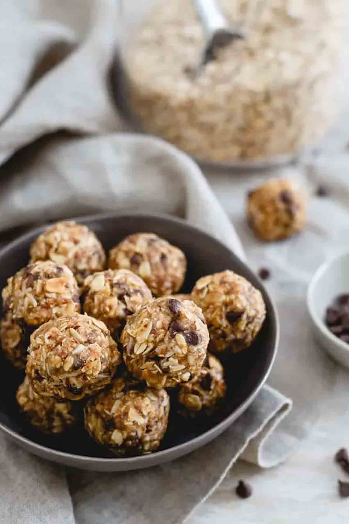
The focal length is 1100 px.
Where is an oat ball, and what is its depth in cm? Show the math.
Location: (71, 357)
Edges: (26, 372), (115, 343)
Span in pixels = sqrt((115 - 26)^2 + (372 - 343)^2) = 94 px
Real span: about 3.8 cm
Distance = focal length * real span / span in pixels = 1100 * 3.8 / 94 = 44.5 cm
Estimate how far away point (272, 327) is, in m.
0.498
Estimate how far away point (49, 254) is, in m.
0.509
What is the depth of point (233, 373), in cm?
50.7
